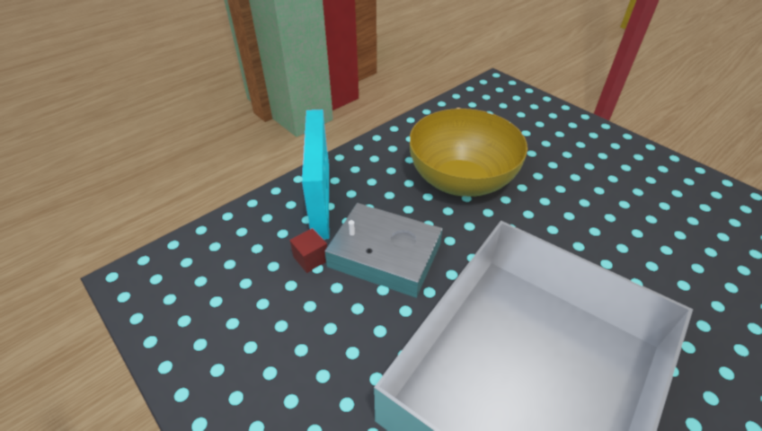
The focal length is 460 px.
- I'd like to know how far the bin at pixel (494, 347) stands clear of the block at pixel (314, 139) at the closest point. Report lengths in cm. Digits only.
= 18.0
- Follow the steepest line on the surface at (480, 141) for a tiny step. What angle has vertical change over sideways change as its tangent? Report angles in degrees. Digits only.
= 50
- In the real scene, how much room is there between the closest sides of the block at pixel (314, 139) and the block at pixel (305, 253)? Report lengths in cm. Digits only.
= 0.9
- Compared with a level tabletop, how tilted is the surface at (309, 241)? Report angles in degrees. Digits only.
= 0
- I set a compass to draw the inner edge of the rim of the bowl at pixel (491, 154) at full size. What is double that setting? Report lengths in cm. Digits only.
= 15.1
